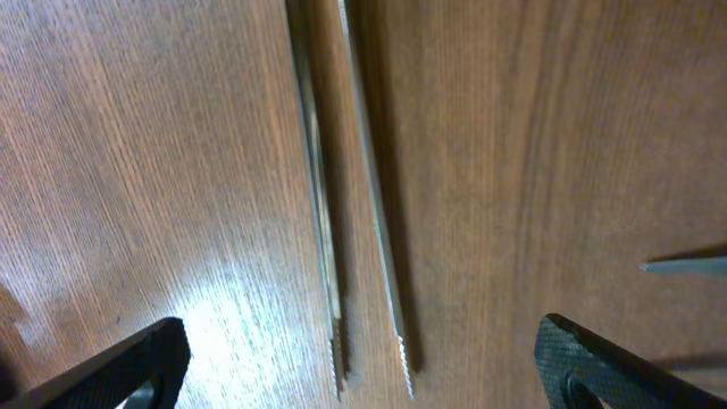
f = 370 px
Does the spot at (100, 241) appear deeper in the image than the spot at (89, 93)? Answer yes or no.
Yes

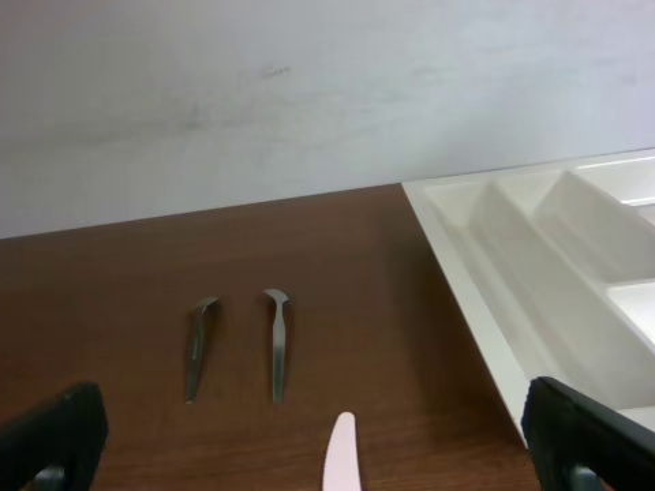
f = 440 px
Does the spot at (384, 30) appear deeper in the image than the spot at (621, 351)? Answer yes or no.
Yes

